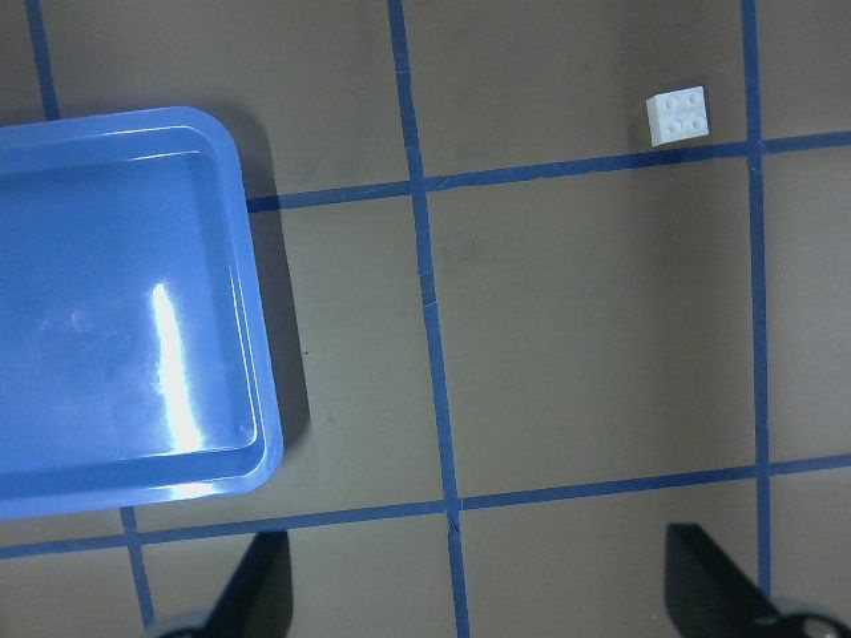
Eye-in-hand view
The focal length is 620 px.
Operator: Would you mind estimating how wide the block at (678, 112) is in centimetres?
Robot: 3.6 cm
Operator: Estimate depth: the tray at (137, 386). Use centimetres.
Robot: 45.3 cm
